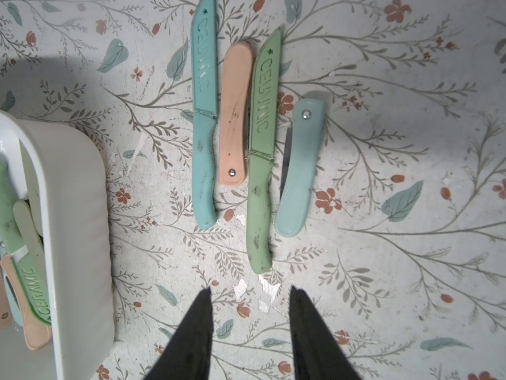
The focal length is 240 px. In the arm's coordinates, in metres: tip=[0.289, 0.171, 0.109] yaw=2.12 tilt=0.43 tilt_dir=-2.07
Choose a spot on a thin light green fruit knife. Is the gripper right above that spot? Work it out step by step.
Thin light green fruit knife: pixel (266, 72)
Going straight down, the gripper lands at: (284, 223)
Offset right in the picture ≈ -0.016 m
Offset up in the picture ≈ 0.106 m
Picture right, in the arm's axes = (cos(yaw), sin(yaw)) = (cos(2.12), sin(2.12)) = (-0.522, 0.853)
Picture up, in the arm's axes = (-sin(yaw), cos(yaw)) = (-0.853, -0.522)
Move = offset right * picture right + offset up * picture up = -0.016 * (-0.522, 0.853) + 0.106 * (-0.853, -0.522) = (-0.082, -0.069) m
New position = tip + move = (0.289, 0.171) + (-0.082, -0.069) = (0.207, 0.102) m
Distance to move = sqrt((-0.082)^2 + (-0.069)^2) = 0.107 m
Lined up (within 0.02 m)? 0.107 >= 0.02, so no
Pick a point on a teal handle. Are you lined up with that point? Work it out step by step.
Teal handle: pixel (203, 122)
Going straight down, the gripper lands at: (284, 223)
Offset right in the picture ≈ -0.065 m
Offset up in the picture ≈ 0.072 m
Picture right, in the arm's axes = (cos(yaw), sin(yaw)) = (cos(2.12), sin(2.12)) = (-0.522, 0.853)
Picture up, in the arm's axes = (-sin(yaw), cos(yaw)) = (-0.853, -0.522)
Move = offset right * picture right + offset up * picture up = -0.065 * (-0.522, 0.853) + 0.072 * (-0.853, -0.522) = (-0.027, -0.093) m
New position = tip + move = (0.289, 0.171) + (-0.027, -0.093) = (0.262, 0.078) m
Distance to move = sqrt((-0.027)^2 + (-0.093)^2) = 0.097 m
Lined up (within 0.02 m)? 0.097 >= 0.02, so no
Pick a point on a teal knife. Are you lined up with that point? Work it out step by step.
Teal knife: pixel (203, 31)
Going straight down, the gripper lands at: (284, 223)
Offset right in the picture ≈ -0.065 m
Offset up in the picture ≈ 0.136 m
Picture right, in the arm's axes = (cos(yaw), sin(yaw)) = (cos(2.12), sin(2.12)) = (-0.522, 0.853)
Picture up, in the arm's axes = (-sin(yaw), cos(yaw)) = (-0.853, -0.522)
Move = offset right * picture right + offset up * picture up = -0.065 * (-0.522, 0.853) + 0.136 * (-0.853, -0.522) = (-0.082, -0.126) m
New position = tip + move = (0.289, 0.171) + (-0.082, -0.126) = (0.207, 0.045) m
Distance to move = sqrt((-0.082)^2 + (-0.126)^2) = 0.150 m
Lined up (within 0.02 m)? 0.150 >= 0.02, so no
